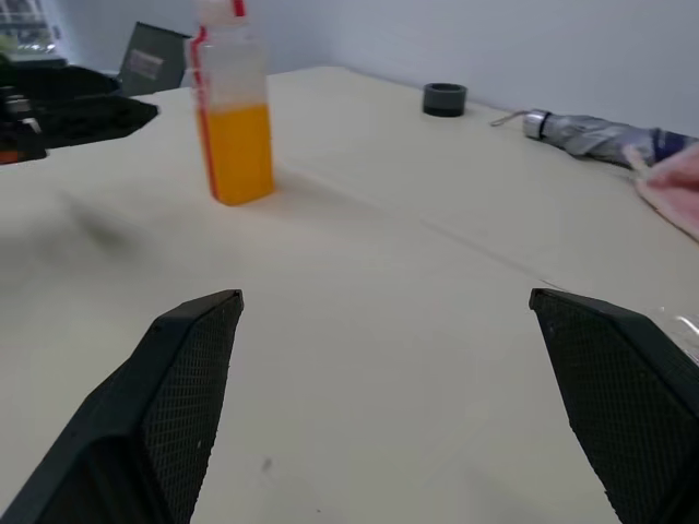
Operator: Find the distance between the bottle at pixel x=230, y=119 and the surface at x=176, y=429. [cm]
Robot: 33.0 centimetres
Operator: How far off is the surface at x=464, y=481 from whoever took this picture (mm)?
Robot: 173 millimetres
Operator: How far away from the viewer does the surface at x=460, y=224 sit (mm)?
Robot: 373 millimetres
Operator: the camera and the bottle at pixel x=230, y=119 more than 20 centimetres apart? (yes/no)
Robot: yes
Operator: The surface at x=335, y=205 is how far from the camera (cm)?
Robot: 40.1 centimetres
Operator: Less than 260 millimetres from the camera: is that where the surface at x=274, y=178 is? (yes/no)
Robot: no
